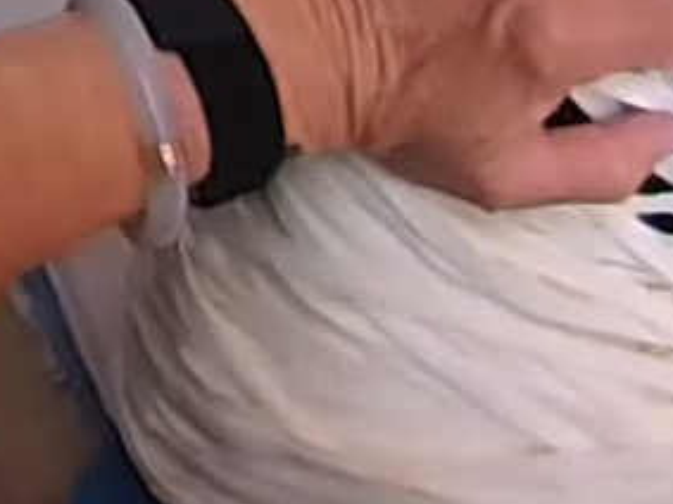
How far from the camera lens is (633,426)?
477 millimetres

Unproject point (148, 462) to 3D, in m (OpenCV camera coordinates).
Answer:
(-0.058, 0.065, 0.532)

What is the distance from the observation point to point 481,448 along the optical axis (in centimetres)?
47.7

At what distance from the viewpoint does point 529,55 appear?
1.359 feet

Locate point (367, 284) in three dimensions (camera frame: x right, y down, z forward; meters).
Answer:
(0.009, 0.009, 0.479)

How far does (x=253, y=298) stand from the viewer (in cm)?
50.0

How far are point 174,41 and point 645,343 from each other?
15.9 centimetres

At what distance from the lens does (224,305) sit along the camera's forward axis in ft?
1.65

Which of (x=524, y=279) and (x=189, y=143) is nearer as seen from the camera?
(x=189, y=143)

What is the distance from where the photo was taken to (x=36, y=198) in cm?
39.0

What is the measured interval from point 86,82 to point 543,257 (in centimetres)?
13.7

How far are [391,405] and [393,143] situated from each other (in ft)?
0.27

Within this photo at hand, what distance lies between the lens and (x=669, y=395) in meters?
0.48

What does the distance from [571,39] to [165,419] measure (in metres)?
0.19

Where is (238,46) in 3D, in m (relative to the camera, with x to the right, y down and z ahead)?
(-0.024, -0.052, 0.426)

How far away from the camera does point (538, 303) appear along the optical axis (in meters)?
0.47

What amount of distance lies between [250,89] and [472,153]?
0.06m

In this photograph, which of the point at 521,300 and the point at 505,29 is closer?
the point at 505,29

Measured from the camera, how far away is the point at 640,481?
0.48m

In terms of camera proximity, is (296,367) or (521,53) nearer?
(521,53)
